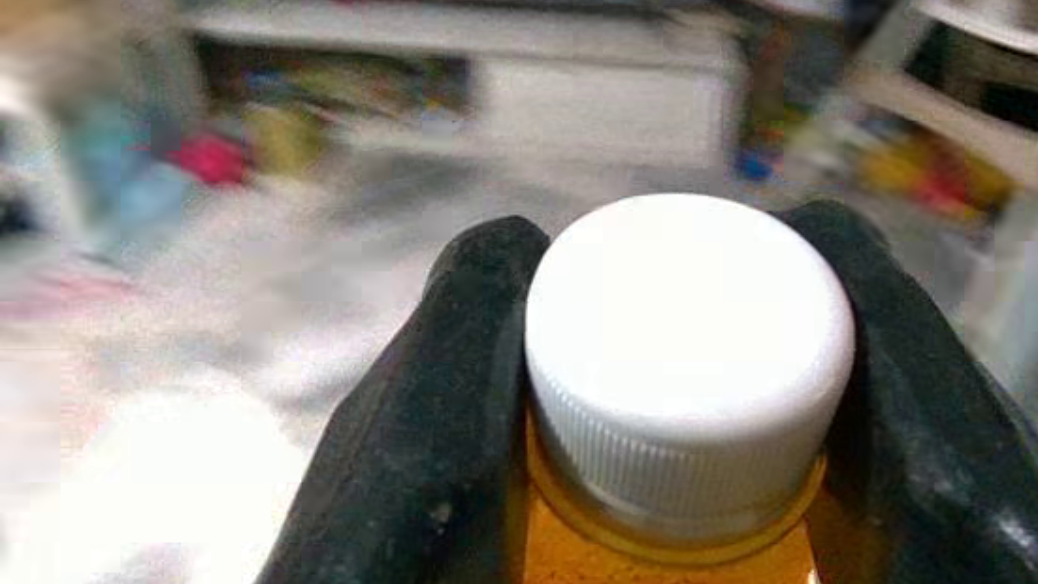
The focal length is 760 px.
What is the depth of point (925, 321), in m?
0.07
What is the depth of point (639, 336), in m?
0.06
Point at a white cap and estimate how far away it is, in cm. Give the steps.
Pixel: (692, 328)
Opposite edges: (616, 516), (738, 206)
Size in the image = sqrt((738 - 616)**2 + (516 - 206)**2) = 333 px
True size ~ 3.0 cm
Depth = focal length * true size / size in the image = 760 * 3.0 / 333 = 6.8 cm
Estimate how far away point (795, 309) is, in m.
0.07
